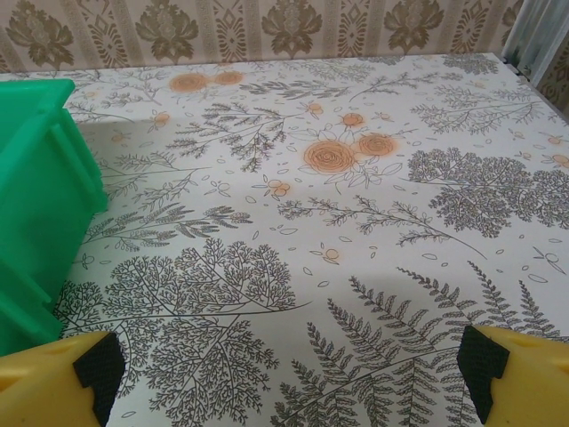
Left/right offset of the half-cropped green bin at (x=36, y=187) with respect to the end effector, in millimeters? 123 left
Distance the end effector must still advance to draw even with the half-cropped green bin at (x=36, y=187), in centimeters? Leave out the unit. 8.9
